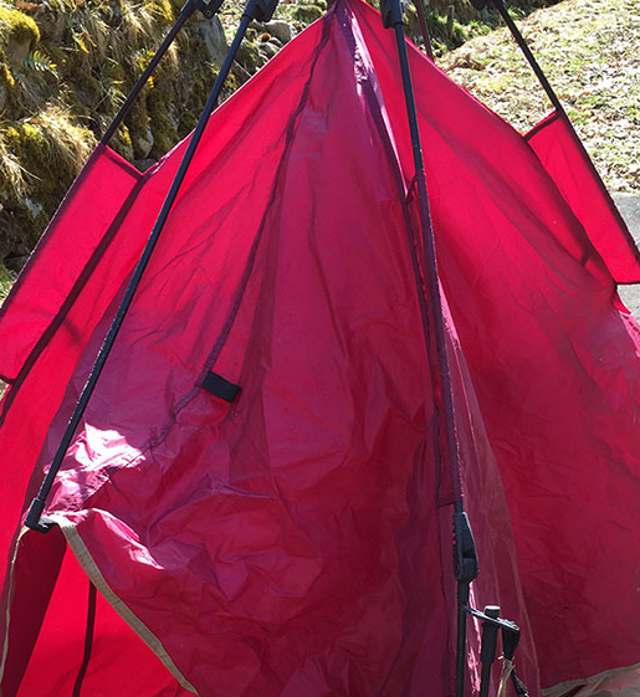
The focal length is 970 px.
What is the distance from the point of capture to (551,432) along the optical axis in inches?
116

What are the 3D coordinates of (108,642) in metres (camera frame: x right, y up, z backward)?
(-0.70, -0.98, -3.18)

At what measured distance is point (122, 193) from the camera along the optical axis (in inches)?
118

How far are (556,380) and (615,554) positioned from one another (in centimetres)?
58

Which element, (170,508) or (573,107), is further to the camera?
(573,107)

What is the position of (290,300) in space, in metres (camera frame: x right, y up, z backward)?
(-0.08, 0.12, -2.52)

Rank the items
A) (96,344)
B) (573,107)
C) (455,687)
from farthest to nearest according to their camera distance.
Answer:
(573,107) > (96,344) > (455,687)

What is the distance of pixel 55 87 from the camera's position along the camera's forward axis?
647 cm

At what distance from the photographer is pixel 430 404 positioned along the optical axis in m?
2.48

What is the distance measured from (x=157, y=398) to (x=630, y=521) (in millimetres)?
1513

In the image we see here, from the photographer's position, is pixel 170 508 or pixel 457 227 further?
pixel 457 227

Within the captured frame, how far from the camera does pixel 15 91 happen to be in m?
6.13

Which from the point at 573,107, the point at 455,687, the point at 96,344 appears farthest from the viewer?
the point at 573,107

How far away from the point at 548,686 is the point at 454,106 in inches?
70.9

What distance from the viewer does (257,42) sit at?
8531 millimetres

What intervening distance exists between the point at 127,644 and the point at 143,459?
1147mm

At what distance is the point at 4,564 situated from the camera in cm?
283

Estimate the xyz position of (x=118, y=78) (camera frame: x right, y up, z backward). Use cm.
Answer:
(-143, 191, -700)

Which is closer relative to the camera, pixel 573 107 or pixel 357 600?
pixel 357 600

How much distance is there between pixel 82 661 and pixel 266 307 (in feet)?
4.55

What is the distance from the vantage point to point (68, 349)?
9.68 feet

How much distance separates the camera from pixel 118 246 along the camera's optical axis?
2.93 metres

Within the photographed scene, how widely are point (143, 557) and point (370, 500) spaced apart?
1.96 ft
